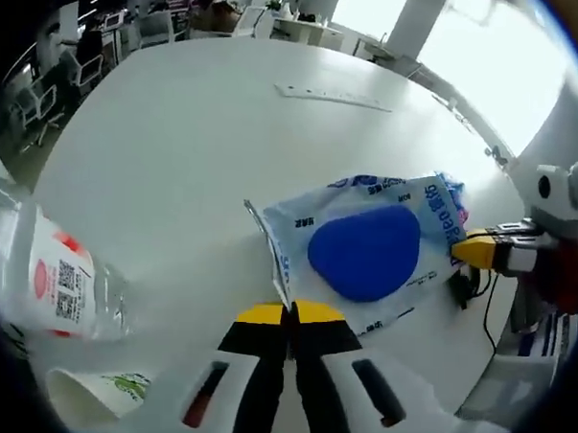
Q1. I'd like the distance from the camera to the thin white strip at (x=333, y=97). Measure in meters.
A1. 0.345 m.

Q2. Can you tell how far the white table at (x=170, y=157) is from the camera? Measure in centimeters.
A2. 18.7 cm.

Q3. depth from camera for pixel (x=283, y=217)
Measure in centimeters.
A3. 14.2 cm.

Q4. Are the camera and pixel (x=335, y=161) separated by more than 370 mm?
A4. No.

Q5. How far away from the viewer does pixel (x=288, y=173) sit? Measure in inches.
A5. 8.3 in.

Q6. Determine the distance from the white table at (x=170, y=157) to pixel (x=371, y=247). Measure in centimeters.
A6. 21.7 cm.

